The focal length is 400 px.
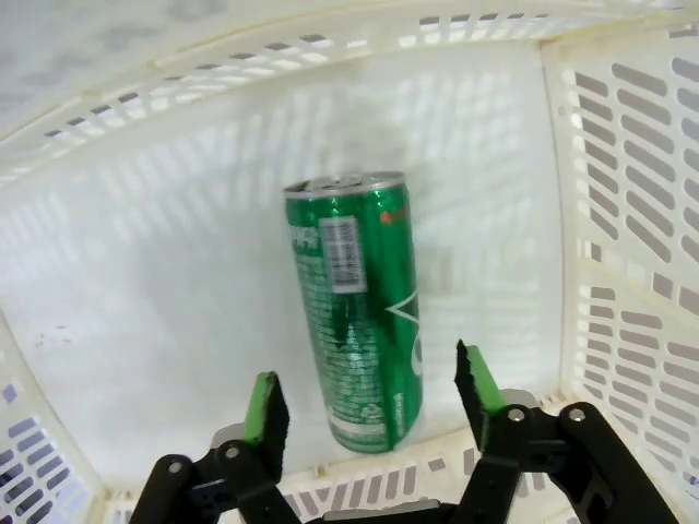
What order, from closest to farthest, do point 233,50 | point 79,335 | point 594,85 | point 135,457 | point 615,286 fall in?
point 233,50
point 594,85
point 615,286
point 79,335
point 135,457

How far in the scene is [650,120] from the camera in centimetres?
12.0

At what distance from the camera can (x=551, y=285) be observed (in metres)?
0.219

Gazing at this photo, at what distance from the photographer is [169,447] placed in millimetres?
230

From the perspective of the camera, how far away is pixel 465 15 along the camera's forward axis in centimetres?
11.1

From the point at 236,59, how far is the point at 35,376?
242mm

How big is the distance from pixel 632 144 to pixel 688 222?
0.043m

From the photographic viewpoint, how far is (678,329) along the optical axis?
12.9 cm

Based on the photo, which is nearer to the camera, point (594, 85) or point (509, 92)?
point (594, 85)

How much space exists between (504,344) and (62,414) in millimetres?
303

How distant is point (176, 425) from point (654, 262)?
0.922 feet

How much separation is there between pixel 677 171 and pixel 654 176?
0.014 meters

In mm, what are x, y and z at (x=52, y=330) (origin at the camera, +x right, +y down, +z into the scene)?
(-183, 37, 194)

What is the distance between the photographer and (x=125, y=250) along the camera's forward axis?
0.185 meters

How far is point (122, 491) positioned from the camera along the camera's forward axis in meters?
0.238

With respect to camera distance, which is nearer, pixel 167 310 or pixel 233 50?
pixel 233 50

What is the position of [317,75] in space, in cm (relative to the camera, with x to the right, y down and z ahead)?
(-1.5, -9.0, 16.9)

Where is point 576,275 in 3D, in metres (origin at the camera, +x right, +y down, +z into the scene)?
(0.133, 0.004, 0.207)

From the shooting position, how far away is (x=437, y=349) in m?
0.226

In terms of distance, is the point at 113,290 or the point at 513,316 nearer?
the point at 113,290

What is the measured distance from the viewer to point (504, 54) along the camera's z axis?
0.563 feet

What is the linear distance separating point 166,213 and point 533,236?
0.647 ft

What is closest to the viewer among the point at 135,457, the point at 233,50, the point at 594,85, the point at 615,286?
the point at 233,50
